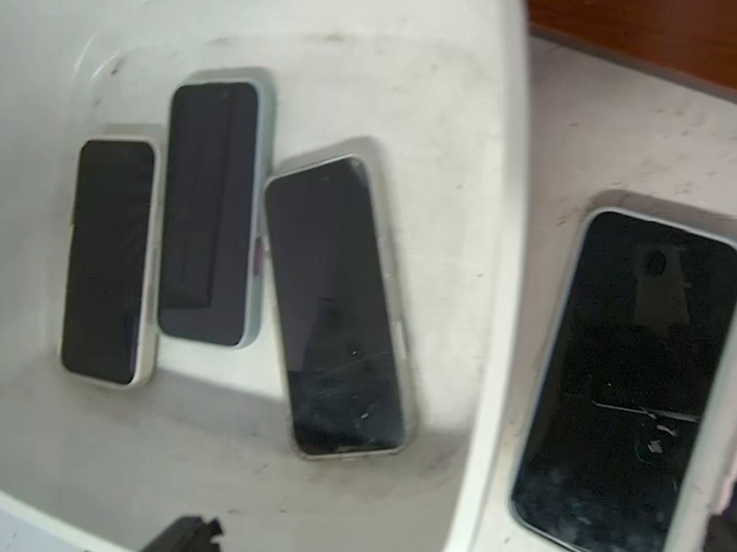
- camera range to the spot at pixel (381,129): 295 mm
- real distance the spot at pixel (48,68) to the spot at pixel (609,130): 357 mm
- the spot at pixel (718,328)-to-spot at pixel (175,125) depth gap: 153 mm
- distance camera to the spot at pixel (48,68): 379 mm
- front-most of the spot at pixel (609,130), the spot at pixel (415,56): The spot at pixel (609,130)
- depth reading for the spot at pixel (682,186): 221 mm
